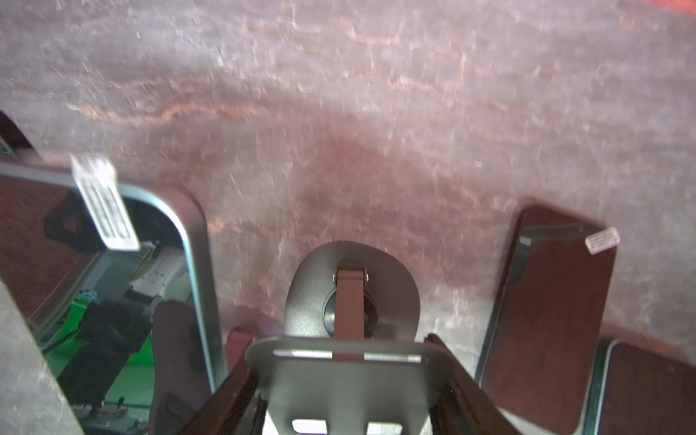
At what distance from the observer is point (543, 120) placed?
0.722 feet

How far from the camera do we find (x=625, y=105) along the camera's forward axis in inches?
8.70

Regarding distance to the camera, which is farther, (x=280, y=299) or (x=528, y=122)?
(x=528, y=122)

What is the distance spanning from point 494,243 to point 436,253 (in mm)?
48

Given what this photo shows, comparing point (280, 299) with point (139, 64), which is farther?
point (139, 64)

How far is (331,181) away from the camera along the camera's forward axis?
0.703 ft

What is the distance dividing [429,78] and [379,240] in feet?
0.496

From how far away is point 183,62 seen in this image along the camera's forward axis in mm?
239

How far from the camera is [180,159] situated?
221 millimetres

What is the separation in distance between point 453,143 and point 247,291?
0.698 ft

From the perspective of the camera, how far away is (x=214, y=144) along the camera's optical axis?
0.732 ft

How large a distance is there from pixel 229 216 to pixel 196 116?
3.83 inches

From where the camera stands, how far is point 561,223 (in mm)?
194

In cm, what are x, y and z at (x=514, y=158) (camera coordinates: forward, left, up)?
(21.4, -15.0, 4.3)

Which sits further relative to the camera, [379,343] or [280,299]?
[280,299]

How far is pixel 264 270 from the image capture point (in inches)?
7.94

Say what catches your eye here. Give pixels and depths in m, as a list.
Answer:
- grey phone stand plate [347, 380]: 0.076 m

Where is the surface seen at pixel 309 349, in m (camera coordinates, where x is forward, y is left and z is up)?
(0.071, 0.010, -0.037)
